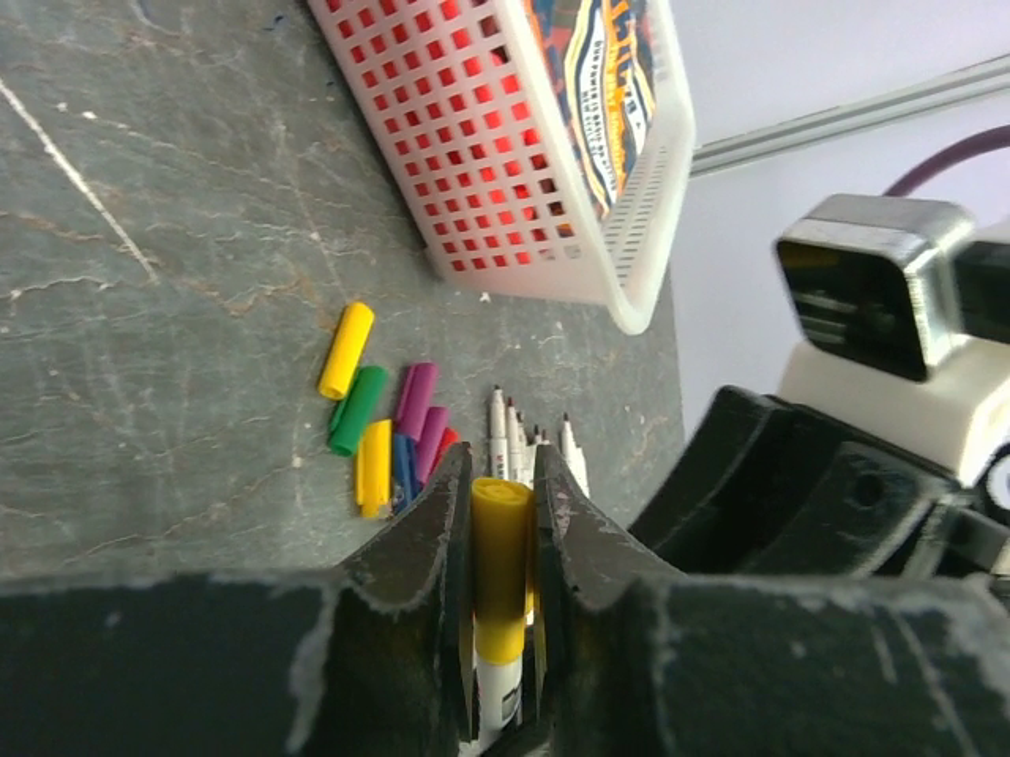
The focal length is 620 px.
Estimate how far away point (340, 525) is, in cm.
24.6
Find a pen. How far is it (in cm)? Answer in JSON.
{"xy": [499, 442], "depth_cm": 35.5}
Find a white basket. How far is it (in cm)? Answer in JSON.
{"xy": [507, 220], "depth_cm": 27.5}
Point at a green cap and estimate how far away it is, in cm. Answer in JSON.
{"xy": [352, 413], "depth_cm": 25.1}
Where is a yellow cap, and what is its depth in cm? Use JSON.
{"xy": [355, 322], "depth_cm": 25.8}
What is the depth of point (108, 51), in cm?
18.7
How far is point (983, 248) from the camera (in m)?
0.135
